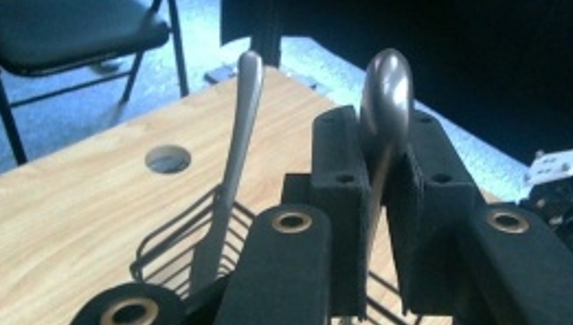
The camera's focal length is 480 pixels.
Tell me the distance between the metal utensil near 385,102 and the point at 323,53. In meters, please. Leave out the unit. 1.839
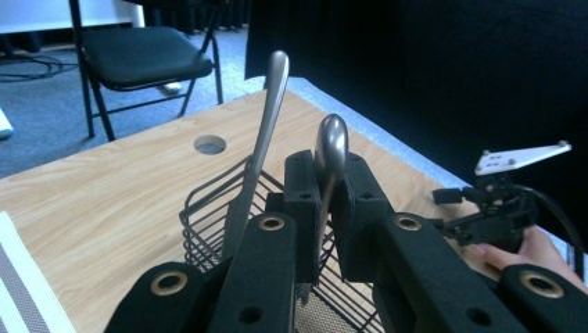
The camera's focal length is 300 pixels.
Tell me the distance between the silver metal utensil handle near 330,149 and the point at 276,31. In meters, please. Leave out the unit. 1.478
